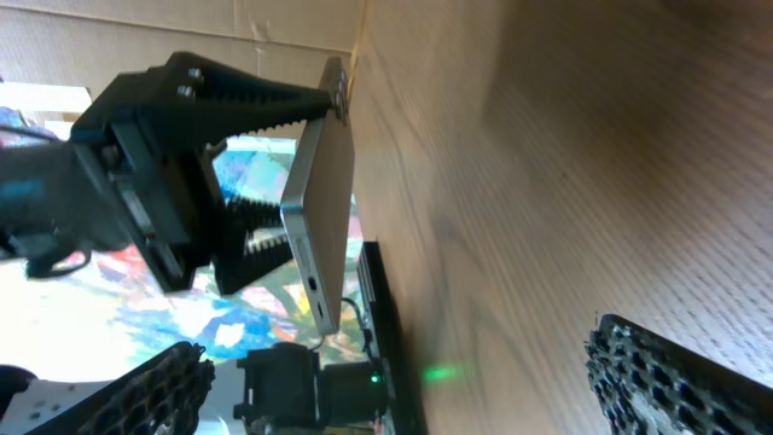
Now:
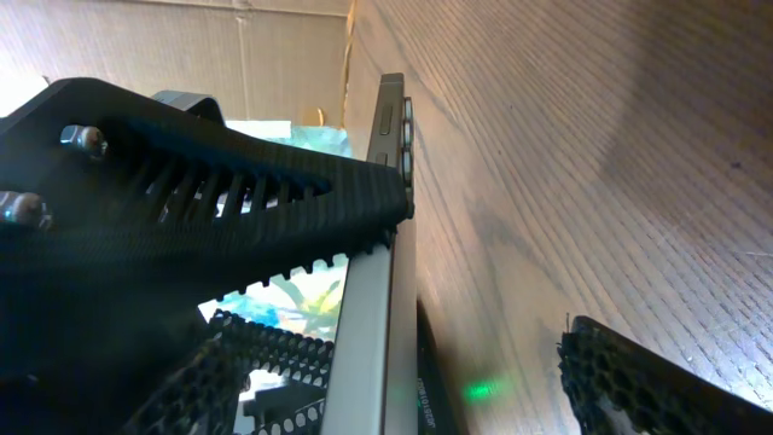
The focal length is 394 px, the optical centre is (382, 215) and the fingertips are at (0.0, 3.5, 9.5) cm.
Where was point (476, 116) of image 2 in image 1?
[438, 142]
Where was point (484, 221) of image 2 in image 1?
[439, 222]
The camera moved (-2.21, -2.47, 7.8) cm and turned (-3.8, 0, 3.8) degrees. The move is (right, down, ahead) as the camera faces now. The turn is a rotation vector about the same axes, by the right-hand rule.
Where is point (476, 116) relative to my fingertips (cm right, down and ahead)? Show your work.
Match in image 1: (438, 142)
Lens distortion: small
Corrected for the turn = (438, 142) rotated by (3.8, 0, -3.8) degrees = (433, 111)
Parallax in x = 433 - 476 = -43 px
Pixels from centre = 433 - 382 = 51 px
Depth = (focal length * move right - pixels from centre * move ahead) / parallax = (394 * (-2.21) - 51 * 7.8) / (-43) = (-870.74 - 397.8) / (-43) = -1268.54 / (-43) = 29.5 cm
Right of the camera = (x - centre x) * depth / focal length = (476 - 382) * 29.5 / 394 = 7.0 cm
Down from the camera = (y - centre y) * depth / focal length = (116 - 215) * 29.5 / 394 = -7.4 cm
From the fingertips = (right, down, depth) - fingertips = (7.0, -7.4, 29.5) - (0.0, 3.5, 9.5) = (7.0, -10.9, 20.0) cm
Is that point where the fingertips would close? no
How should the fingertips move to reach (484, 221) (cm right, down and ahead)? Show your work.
Match in image 1: (439, 222)
Lens distortion: small
Corrected for the turn = (439, 222) rotated by (3.8, 0, -3.8) degrees = (439, 192)
Parallax in x = 439 - 484 = -45 px
Pixels from centre = 439 - 382 = 57 px
Depth = (focal length * move right - pixels from centre * move ahead) / parallax = (394 * (-2.21) - 57 * 7.8) / (-45) = (-870.74 - 444.6) / (-45) = -1315.34 / (-45) = 29.2 cm
Right of the camera = (x - centre x) * depth / focal length = (484 - 382) * 29.2 / 394 = 7.6 cm
Down from the camera = (y - centre y) * depth / focal length = (221 - 215) * 29.2 / 394 = 0.4 cm
From the fingertips = (right, down, depth) - fingertips = (7.6, 0.4, 29.2) - (0.0, 3.5, 9.5) = (7.6, -3.1, 19.7) cm
Is that point where the fingertips would close? no
